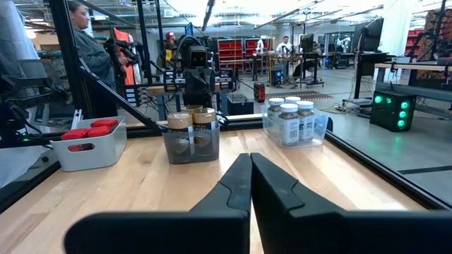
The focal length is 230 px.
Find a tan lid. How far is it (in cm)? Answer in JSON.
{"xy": [179, 119], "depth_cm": 52.3}
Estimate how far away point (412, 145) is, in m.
2.619
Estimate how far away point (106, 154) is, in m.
0.554
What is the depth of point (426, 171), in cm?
205.5
